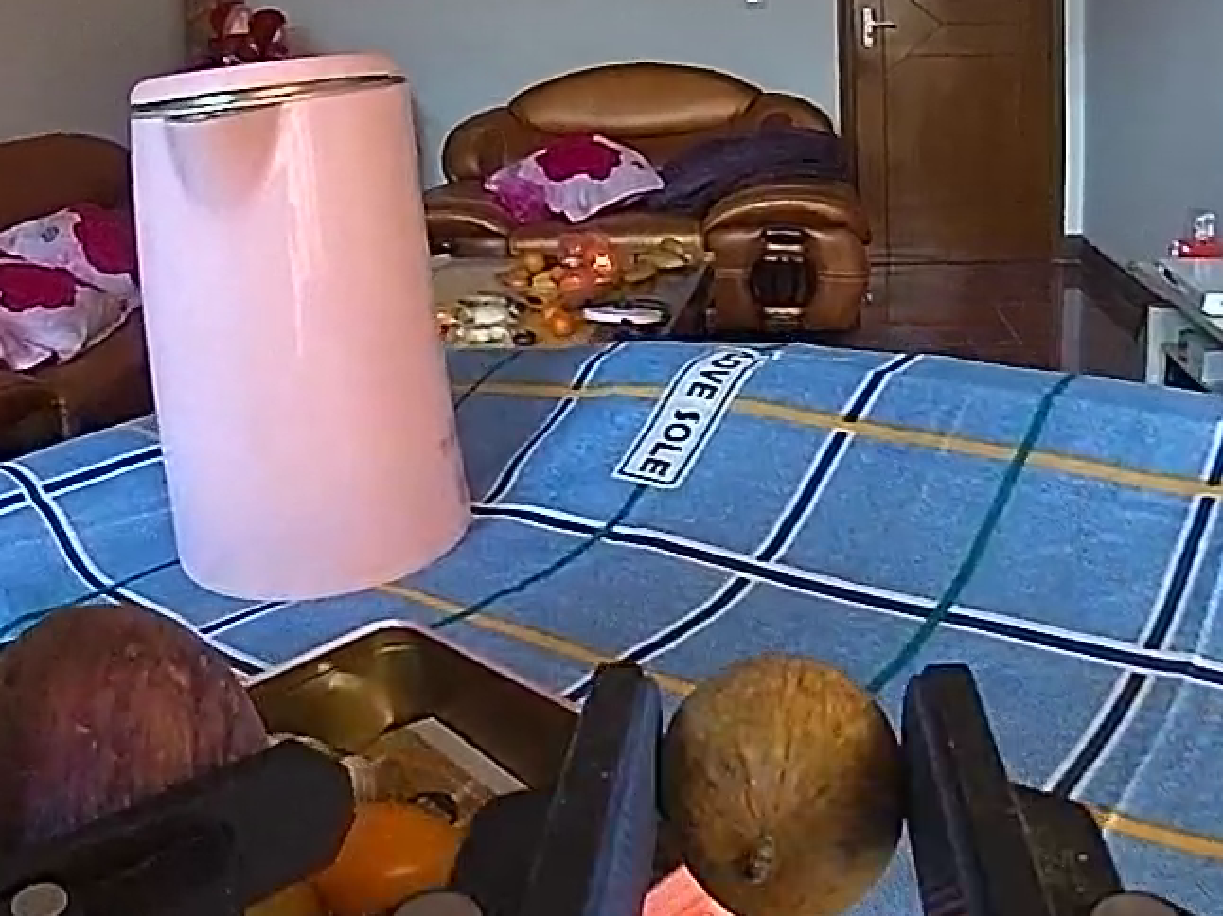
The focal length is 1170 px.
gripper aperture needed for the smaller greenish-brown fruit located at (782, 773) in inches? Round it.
1 inch

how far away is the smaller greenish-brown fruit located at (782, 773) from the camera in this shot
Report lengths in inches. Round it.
4 inches

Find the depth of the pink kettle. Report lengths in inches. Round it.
17 inches

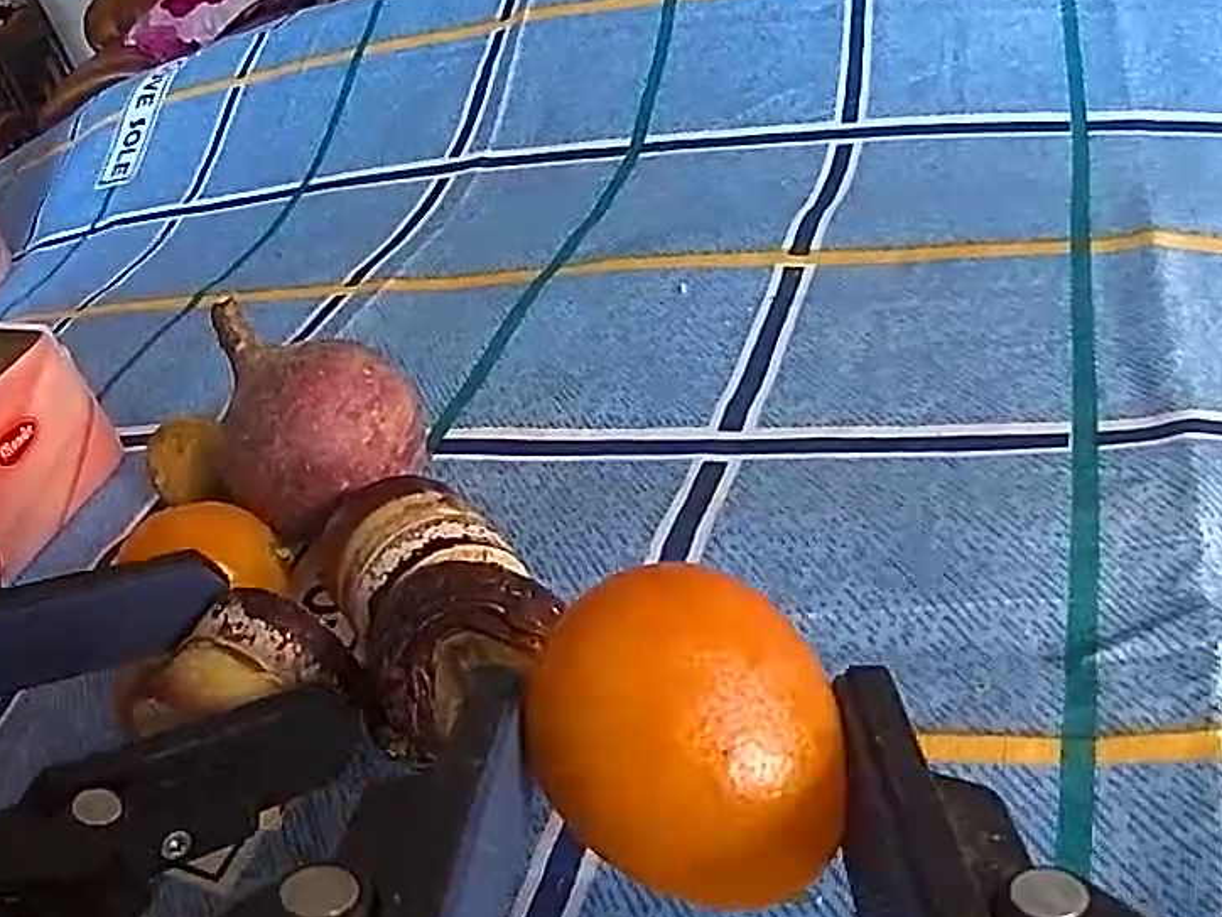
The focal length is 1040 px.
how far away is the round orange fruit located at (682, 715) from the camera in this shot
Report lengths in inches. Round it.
4 inches

